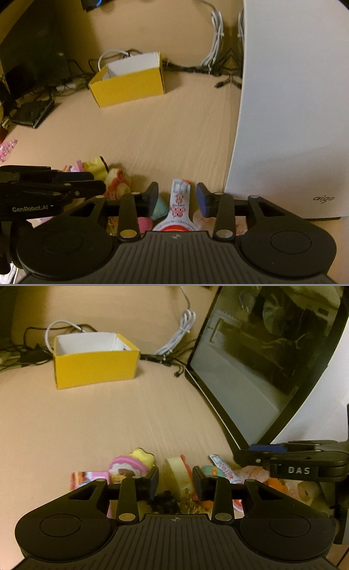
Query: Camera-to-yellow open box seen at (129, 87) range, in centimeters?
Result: Estimated at 37.3 centimeters.
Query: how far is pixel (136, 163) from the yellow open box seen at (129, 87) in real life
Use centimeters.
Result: It comes to 21.1 centimeters.
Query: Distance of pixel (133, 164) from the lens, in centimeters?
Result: About 26.3 centimeters from the camera.
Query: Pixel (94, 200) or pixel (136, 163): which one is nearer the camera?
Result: Pixel (94, 200), I think.
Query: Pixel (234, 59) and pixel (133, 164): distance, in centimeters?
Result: About 38.5 centimeters.
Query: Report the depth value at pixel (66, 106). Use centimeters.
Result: Approximately 47.4 centimeters.
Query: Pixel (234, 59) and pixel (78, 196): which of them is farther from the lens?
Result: Pixel (234, 59).
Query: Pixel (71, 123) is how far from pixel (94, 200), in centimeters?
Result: 41.7 centimeters or so.
